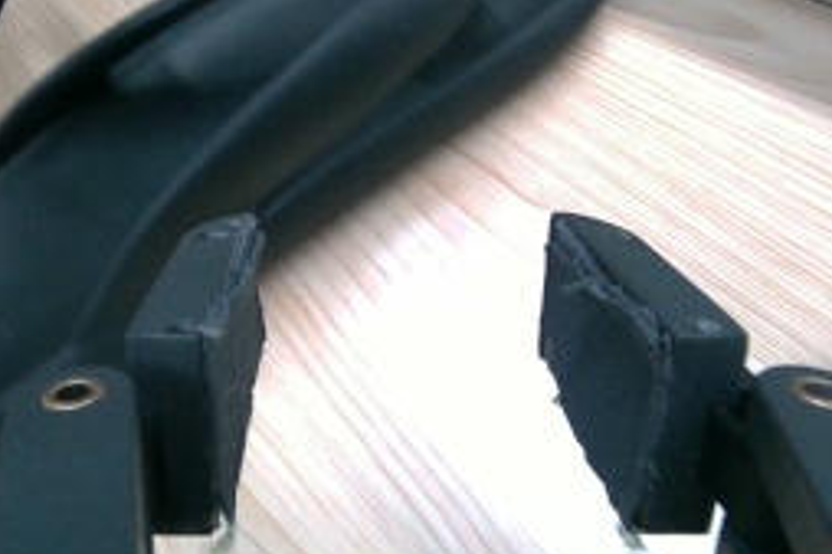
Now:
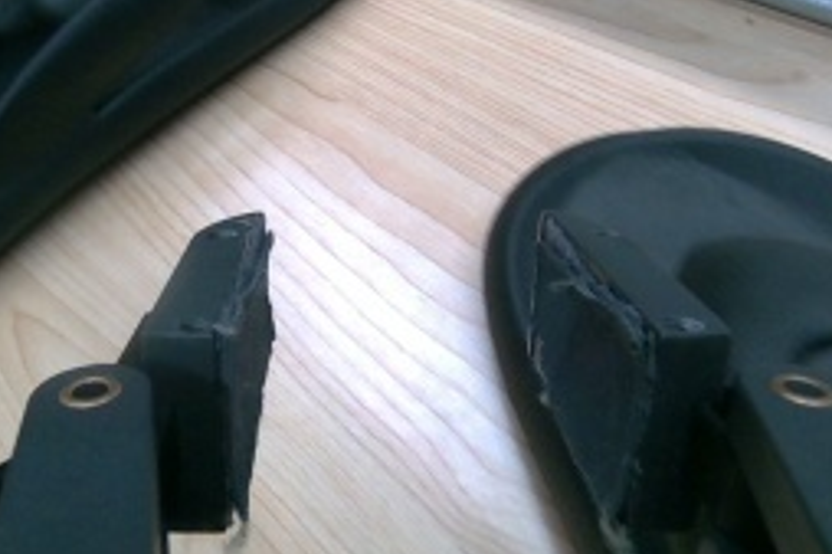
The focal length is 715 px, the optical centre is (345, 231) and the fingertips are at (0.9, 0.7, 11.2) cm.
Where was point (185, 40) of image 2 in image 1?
[369, 123]
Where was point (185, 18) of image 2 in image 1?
[380, 99]
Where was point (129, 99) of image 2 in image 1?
[300, 196]
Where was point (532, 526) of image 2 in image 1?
out of view
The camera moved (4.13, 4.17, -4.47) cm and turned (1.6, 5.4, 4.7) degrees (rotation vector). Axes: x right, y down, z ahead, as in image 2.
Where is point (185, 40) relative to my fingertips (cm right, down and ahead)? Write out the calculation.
Match in image 1: (369, 123)
Lens distortion: small
Corrected for the turn = (369, 123) rotated by (-1.6, -5.4, -4.7) degrees = (294, 144)
Disparity in x = 294 − 185 = 109 px
Pixels from centre = 294 − 345 = -51 px
Depth = (focal length × move right − pixels from centre × move ahead) ÷ disparity = (715 × 4.13 − (-51) × (-4.47)) ÷ 109 = (2952.95 − 227.97) ÷ 109 = 2724.98 ÷ 109 = 25.0 cm
Right of the camera = (x − centre x) × depth ÷ focal length = (185 − 345) × 25.0 ÷ 715 = -5.6 cm
Down from the camera = (y − centre y) × depth ÷ focal length = (40 − 231) × 25.0 ÷ 715 = -6.7 cm
From the fingertips = (right, down, depth) − fingertips = (-5.6, -6.7, 25.0) − (0.9, 0.7, 11.2) = (-6.5, -7.4, 13.8) cm
Between the fingers? no
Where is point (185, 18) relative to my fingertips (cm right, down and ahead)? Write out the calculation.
Match in image 1: (380, 99)
Lens distortion: small
Corrected for the turn = (380, 99) rotated by (-1.6, -5.4, -4.7) degrees = (303, 120)
Disparity in x = 303 − 185 = 118 px
Pixels from centre = 303 − 345 = -42 px
Depth = (focal length × move right − pixels from centre × move ahead) ÷ disparity = (715 × 4.13 − (-42) × (-4.47)) ÷ 118 = (2952.95 − 187.74) ÷ 118 = 2765.21 ÷ 118 = 23.4 cm
Right of the camera = (x − centre x) × depth ÷ focal length = (185 − 345) × 23.4 ÷ 715 = -5.2 cm
Down from the camera = (y − centre y) × depth ÷ focal length = (18 − 231) × 23.4 ÷ 715 = -7.0 cm
From the fingertips = (right, down, depth) − fingertips = (-5.2, -7.0, 23.4) − (0.9, 0.7, 11.2) = (-6.1, -7.7, 12.2) cm
Between the fingers? no
